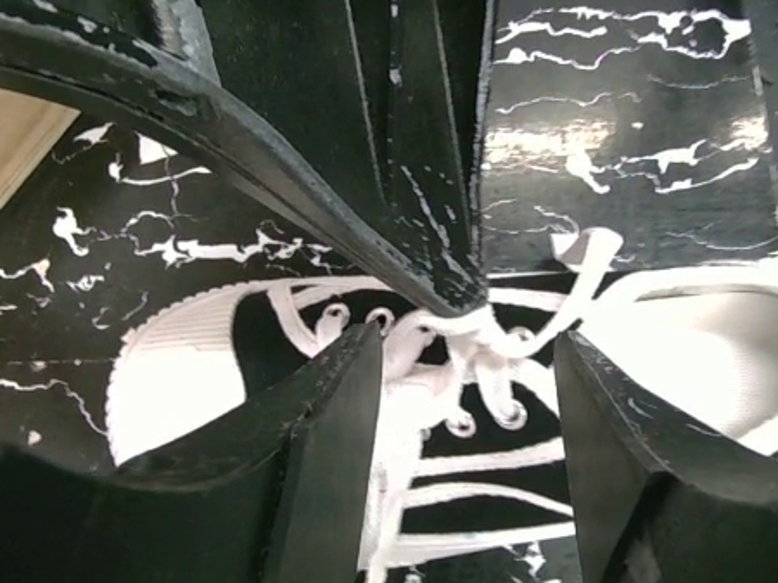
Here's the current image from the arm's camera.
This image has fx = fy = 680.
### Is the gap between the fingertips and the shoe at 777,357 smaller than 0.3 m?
Yes.

